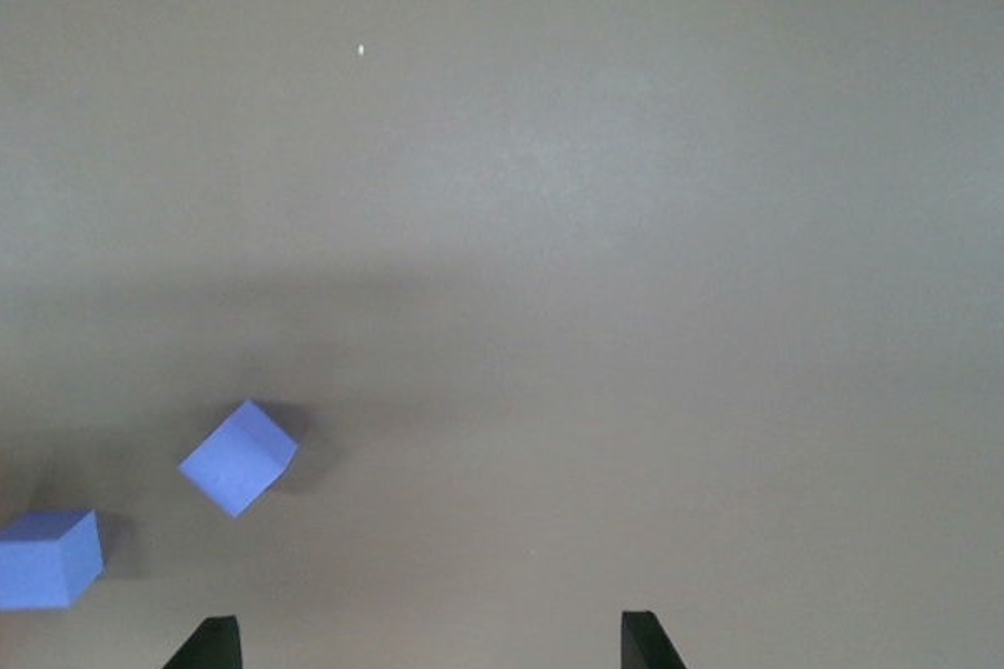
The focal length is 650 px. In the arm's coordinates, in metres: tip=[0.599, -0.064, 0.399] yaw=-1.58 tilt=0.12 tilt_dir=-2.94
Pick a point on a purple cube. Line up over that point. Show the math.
Purple cube: pixel (249, 449)
Going straight down, the gripper lands at: (444, 349)
Gap right in the image ≈ -0.154 m
Gap up in the image ≈ -0.065 m
Image right, in the arm's axes = (cos(yaw), sin(yaw)) = (cos(-1.58), sin(-1.58)) = (-0.009, -1.000)
Image up, in the arm's axes = (-sin(yaw), cos(yaw)) = (1.000, -0.009)
Move = gap right × image right + gap up × image up = -0.154 × (-0.009, -1.000) + (-0.065) × (1.000, -0.009) = (-0.064, 0.155) m
Goal = tip + move = (0.599, -0.064) + (-0.064, 0.155) = (0.535, 0.091) m
Length of the move = √((-0.064)² + 0.155²) = 0.168 m
Already lined up (within 0.02 m)? 0.168 ≥ 0.02, so no
